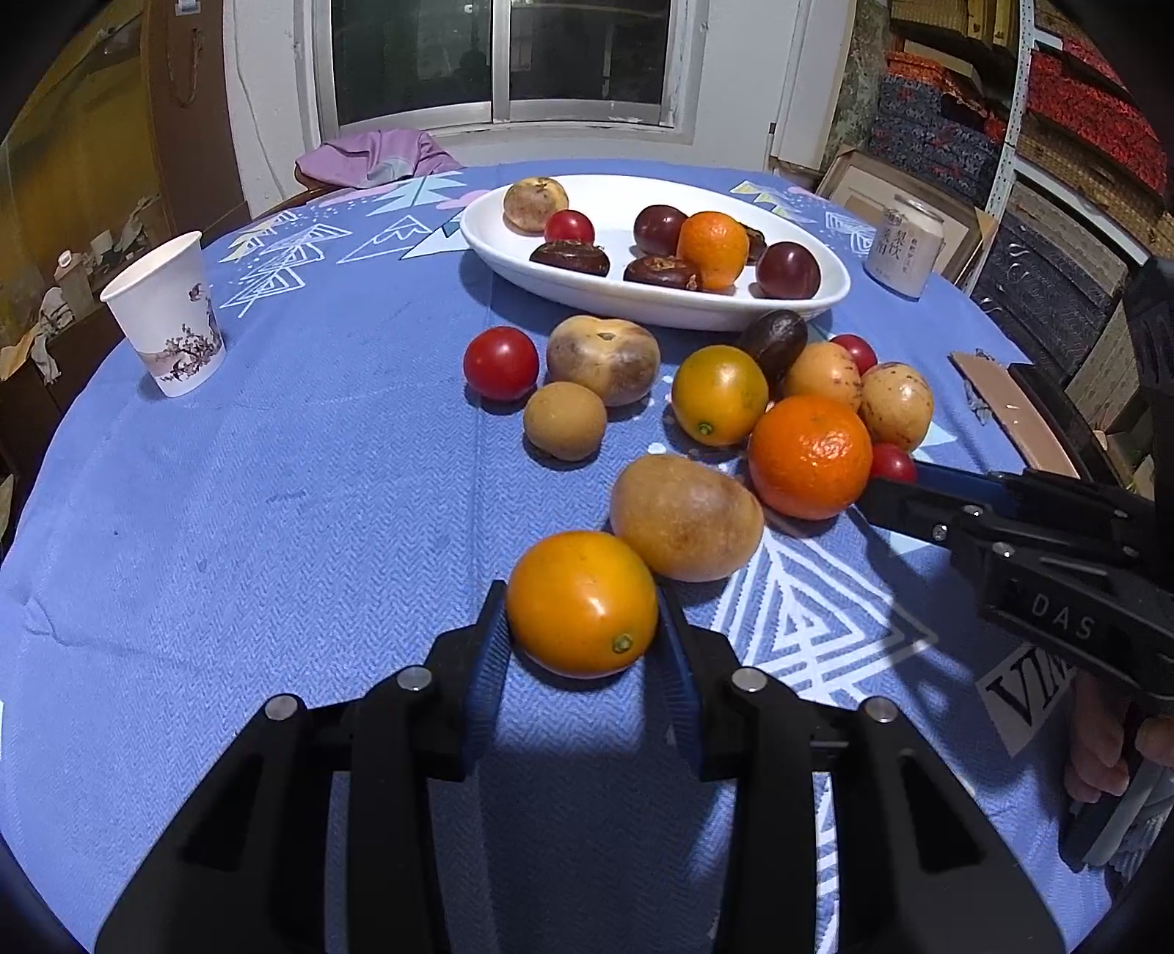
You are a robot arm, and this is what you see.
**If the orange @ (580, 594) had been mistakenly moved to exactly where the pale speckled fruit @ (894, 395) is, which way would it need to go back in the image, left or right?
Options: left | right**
left

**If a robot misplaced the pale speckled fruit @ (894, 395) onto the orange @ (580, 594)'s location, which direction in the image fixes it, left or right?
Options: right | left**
right

